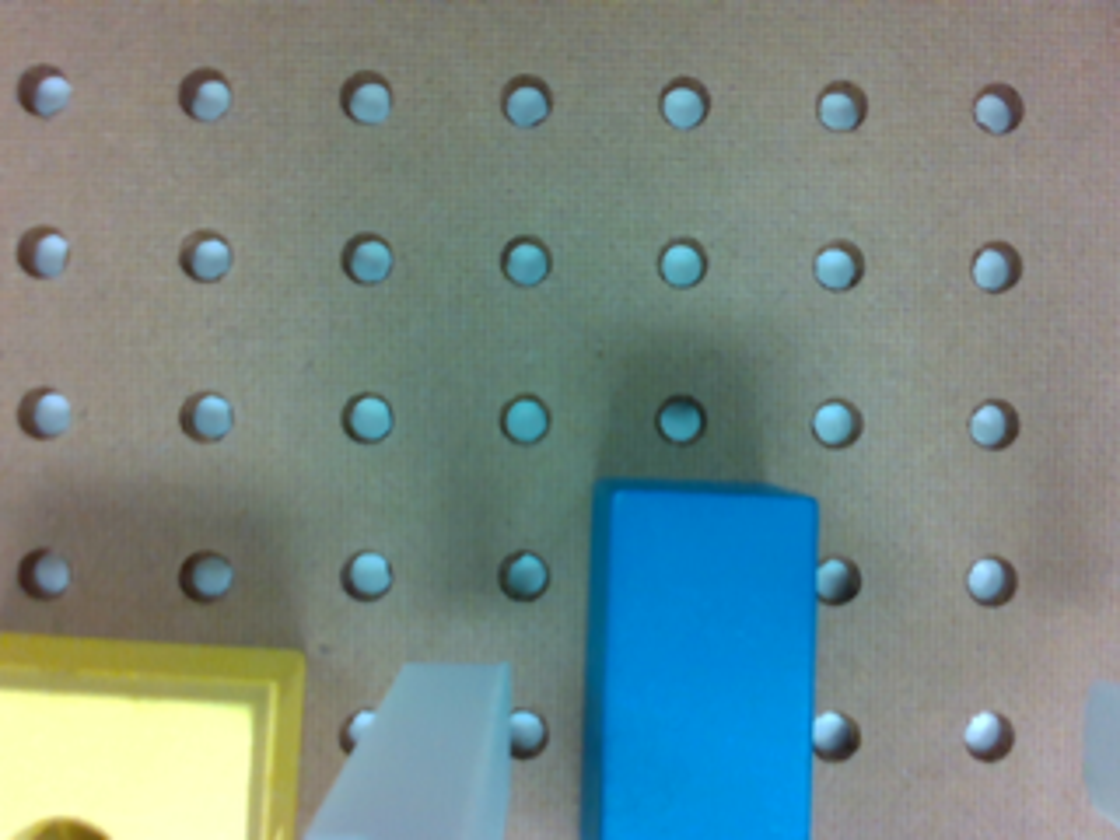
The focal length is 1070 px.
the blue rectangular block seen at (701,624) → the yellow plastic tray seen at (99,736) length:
8cm
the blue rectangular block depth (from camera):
14cm
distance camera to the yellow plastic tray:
14cm
